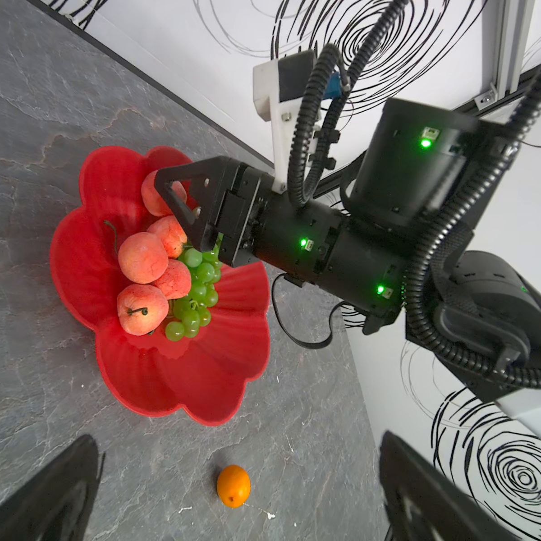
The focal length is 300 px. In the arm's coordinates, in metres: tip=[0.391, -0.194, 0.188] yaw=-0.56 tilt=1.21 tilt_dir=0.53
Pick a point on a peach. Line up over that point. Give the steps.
Peach: at (142, 303)
Spot straight below the gripper: (22, 450)
Offset right in the image ≈ 0.045 m
Offset up in the image ≈ 0.100 m
Image right, in the arm's axes = (cos(yaw), sin(yaw)) = (cos(-0.56), sin(-0.56)) = (0.847, -0.531)
Image up, in the arm's axes = (-sin(yaw), cos(yaw)) = (0.531, 0.847)
Move = offset right · image right + offset up · image up = 0.045 · (0.847, -0.531) + 0.100 · (0.531, 0.847) = (0.091, 0.061) m
New position = tip + move = (0.391, -0.194) + (0.091, 0.061) = (0.482, -0.133) m
Distance to move = √(0.091² + 0.061²) = 0.110 m
Lined up before the move (within 0.02 m)? 0.110 ≥ 0.02, so no
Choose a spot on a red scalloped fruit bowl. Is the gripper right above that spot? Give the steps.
Red scalloped fruit bowl: at (160, 374)
Spot straight below the gripper: (22, 450)
Offset right in the image ≈ 0.084 m
Offset up in the image ≈ 0.054 m
Image right, in the arm's axes = (cos(yaw), sin(yaw)) = (cos(-0.56), sin(-0.56)) = (0.847, -0.531)
Image up, in the arm's axes = (-sin(yaw), cos(yaw)) = (0.531, 0.847)
Move = offset right · image right + offset up · image up = 0.084 · (0.847, -0.531) + 0.054 · (0.531, 0.847) = (0.100, 0.001) m
New position = tip + move = (0.391, -0.194) + (0.100, 0.001) = (0.491, -0.193) m
Distance to move = √(0.100² + 0.001²) = 0.100 m
Lined up (within 0.02 m)? 0.100 ≥ 0.02, so no
